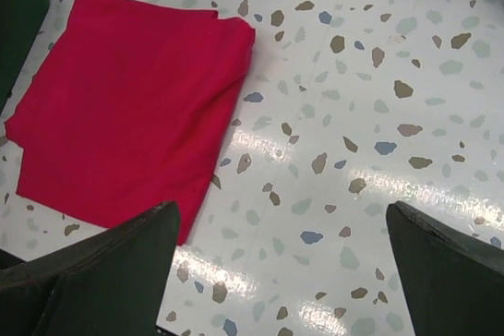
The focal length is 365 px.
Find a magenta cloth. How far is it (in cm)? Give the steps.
Location: (129, 116)
Edges: (84, 221), (157, 6)
Apparent size = √((157 - 84)² + (221 - 6)²) = 227 px
Real size ≈ 24.3 cm
Depth = focal length × real size / apparent size = 365 × 24.3 / 227 = 39.1 cm
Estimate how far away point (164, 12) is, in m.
0.396
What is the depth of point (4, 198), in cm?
40.0
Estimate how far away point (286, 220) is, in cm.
32.8
